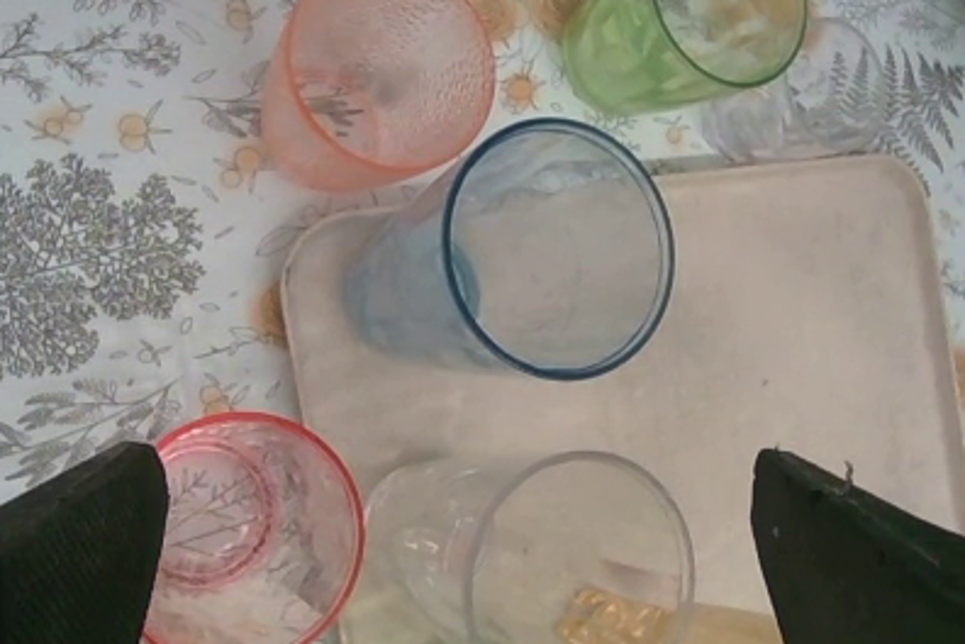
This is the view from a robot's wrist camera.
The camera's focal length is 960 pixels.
Question: Would the tray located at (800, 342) remain out ahead of the end effector after it moves 0.17 m forward?
Options: Yes | No
Answer: Yes

Question: Lateral offset, tool tip to the tray?
Options: left by 0.19 m | right by 0.19 m
Answer: right by 0.19 m

